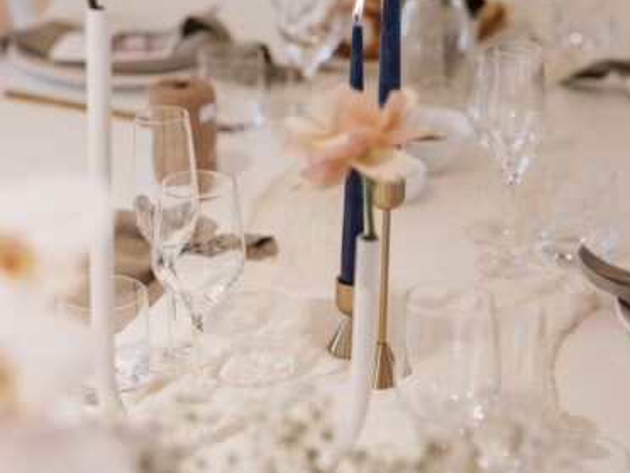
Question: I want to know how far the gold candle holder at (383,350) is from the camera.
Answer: 1.93 m.

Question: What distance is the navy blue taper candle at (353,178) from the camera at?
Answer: 1.77 m.

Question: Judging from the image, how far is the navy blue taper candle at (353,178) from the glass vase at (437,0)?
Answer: 0.71 m.

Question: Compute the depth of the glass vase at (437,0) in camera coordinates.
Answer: 2.46 m.

